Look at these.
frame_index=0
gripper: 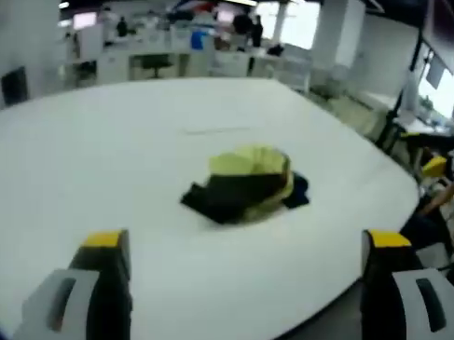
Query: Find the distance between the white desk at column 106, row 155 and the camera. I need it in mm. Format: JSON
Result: {"estimate_mm": 473}
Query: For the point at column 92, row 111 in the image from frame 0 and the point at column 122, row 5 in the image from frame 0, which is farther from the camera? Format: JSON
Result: {"estimate": "point at column 122, row 5 in the image from frame 0"}
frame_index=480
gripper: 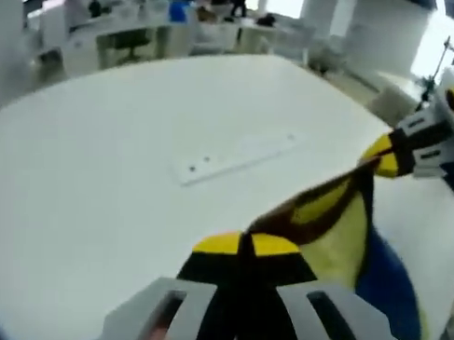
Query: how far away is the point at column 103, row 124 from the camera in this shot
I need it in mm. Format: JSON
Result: {"estimate_mm": 373}
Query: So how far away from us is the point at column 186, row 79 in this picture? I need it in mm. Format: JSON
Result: {"estimate_mm": 559}
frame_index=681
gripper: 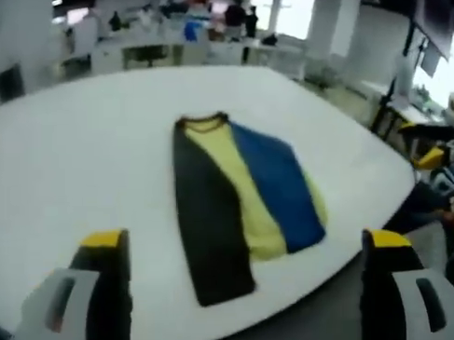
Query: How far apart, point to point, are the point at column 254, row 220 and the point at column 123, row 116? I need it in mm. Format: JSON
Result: {"estimate_mm": 514}
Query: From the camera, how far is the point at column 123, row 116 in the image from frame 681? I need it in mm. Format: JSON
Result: {"estimate_mm": 564}
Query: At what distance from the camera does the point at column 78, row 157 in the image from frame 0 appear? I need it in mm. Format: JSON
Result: {"estimate_mm": 444}
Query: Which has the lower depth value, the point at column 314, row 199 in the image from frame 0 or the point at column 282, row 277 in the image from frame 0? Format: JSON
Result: {"estimate": "point at column 282, row 277 in the image from frame 0"}
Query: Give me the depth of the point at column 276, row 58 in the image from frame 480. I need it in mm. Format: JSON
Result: {"estimate_mm": 874}
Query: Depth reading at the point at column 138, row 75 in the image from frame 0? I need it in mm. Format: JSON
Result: {"estimate_mm": 2777}
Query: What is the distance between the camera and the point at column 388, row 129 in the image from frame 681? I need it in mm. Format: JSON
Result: {"estimate_mm": 1456}
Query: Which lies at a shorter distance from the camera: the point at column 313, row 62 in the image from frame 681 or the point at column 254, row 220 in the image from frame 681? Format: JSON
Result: {"estimate": "point at column 254, row 220 in the image from frame 681"}
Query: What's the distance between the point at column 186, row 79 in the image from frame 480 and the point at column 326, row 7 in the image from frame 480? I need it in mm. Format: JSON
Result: {"estimate_mm": 4079}
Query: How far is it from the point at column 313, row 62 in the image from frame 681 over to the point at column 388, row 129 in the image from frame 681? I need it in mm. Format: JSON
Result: {"estimate_mm": 2081}
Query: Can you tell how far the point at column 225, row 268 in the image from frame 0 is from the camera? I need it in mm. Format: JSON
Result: {"estimate_mm": 303}
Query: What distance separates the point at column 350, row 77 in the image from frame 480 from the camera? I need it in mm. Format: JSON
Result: {"estimate_mm": 3449}
